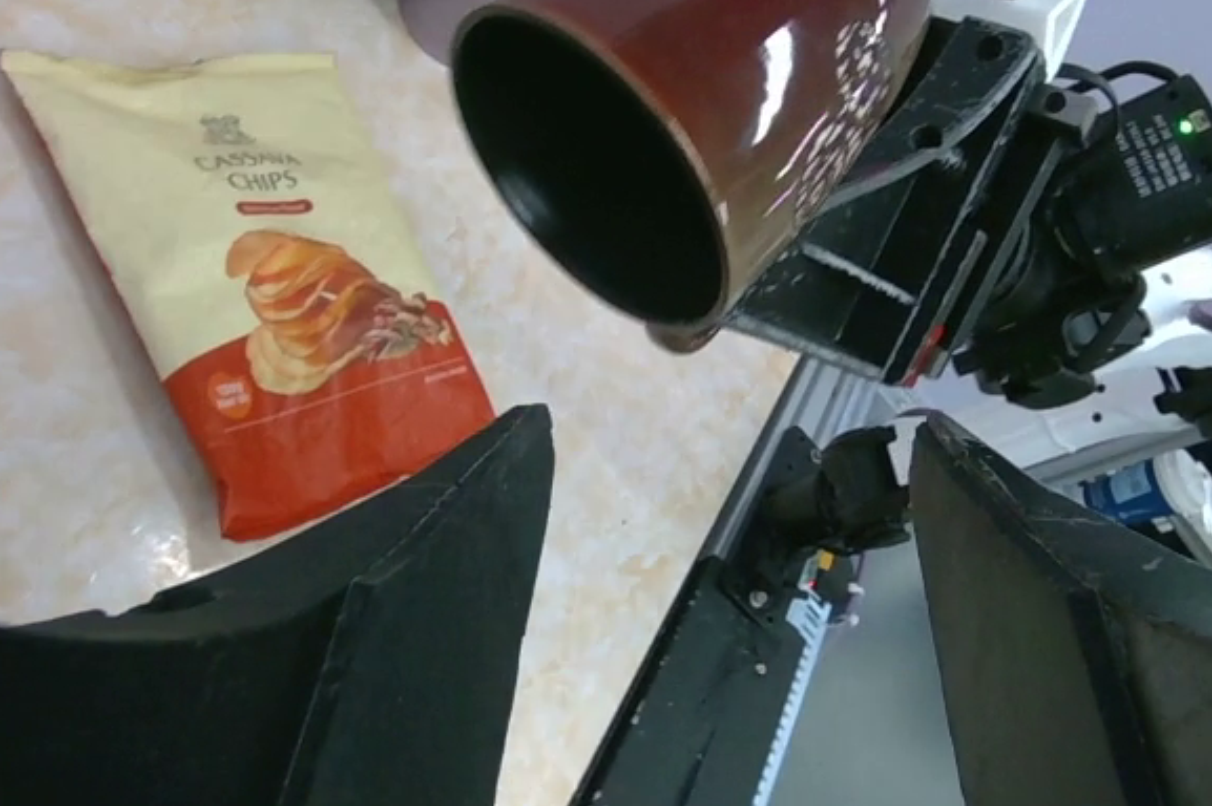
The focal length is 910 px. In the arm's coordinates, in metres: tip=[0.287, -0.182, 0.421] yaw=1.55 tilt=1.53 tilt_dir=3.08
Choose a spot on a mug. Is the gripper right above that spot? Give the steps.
Mug: at (679, 76)
Going straight down, the gripper lands at: (106, 777)
Error right in the picture ≈ -0.033 m (measured parallel to the ground, though from here the point appears right of the landing spot)
Error up in the picture ≈ 0.037 m
Picture right, in the arm's axes = (cos(yaw), sin(yaw)) = (cos(1.55), sin(1.55)) = (0.021, 1.000)
Picture up, in the arm's axes = (-sin(yaw), cos(yaw)) = (-1.000, 0.021)
Move = error right * picture right + error up * picture up = -0.033 * (0.021, 1.000) + 0.037 * (-1.000, 0.021) = (-0.038, -0.032) m
Goal = tip + move = (0.287, -0.182) + (-0.038, -0.032) = (0.249, -0.214) m
Distance to move = sqrt((-0.038)^2 + (-0.032)^2) = 0.050 m
Lined up (within 0.02 m)? 0.050 >= 0.02, so no
